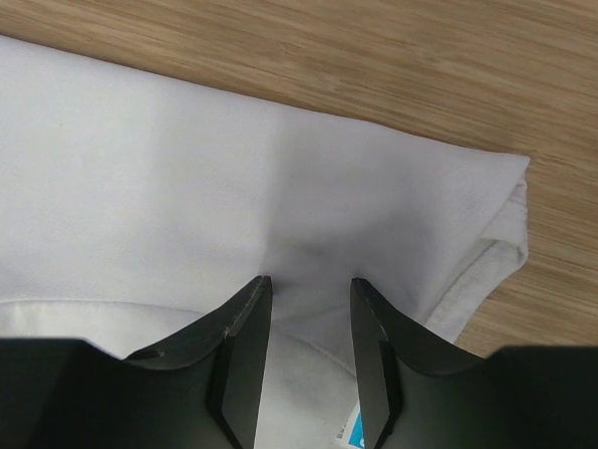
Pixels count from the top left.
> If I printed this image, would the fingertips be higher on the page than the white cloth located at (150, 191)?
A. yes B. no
B. no
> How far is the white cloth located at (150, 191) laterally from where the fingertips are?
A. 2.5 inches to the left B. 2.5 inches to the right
A. 2.5 inches to the left
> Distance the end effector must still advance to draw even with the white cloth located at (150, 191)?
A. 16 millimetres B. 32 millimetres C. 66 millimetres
B. 32 millimetres
